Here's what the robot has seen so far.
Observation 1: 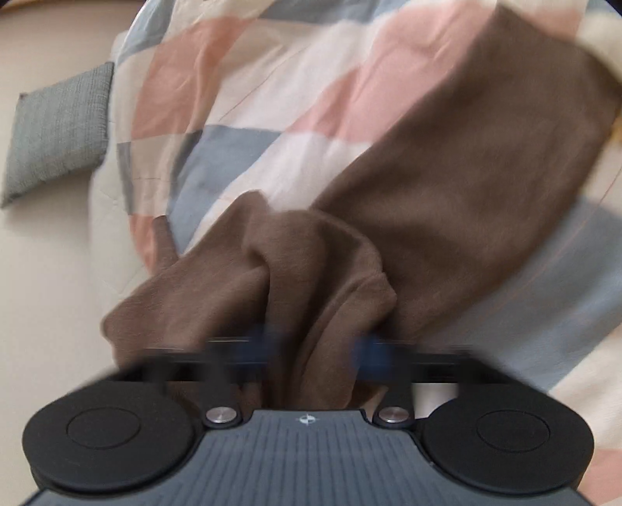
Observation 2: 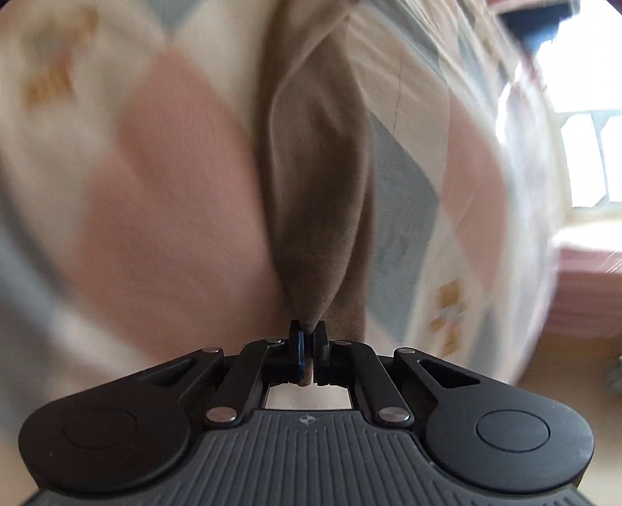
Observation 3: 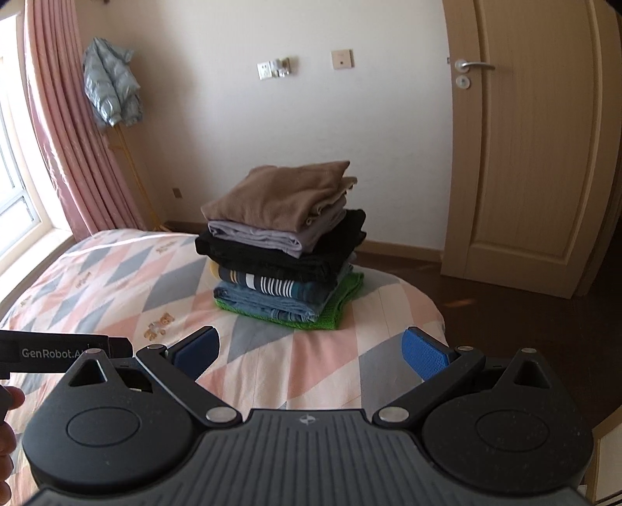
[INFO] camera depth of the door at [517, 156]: 93.3 centimetres
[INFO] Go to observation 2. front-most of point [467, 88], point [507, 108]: point [467, 88]
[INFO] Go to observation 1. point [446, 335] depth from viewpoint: 13.8 centimetres
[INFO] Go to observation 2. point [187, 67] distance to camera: 13.5 centimetres
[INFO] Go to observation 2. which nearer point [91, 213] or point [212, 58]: point [91, 213]
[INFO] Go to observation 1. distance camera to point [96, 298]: 57.9 centimetres
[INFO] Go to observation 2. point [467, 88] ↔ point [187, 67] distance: 34.5 centimetres
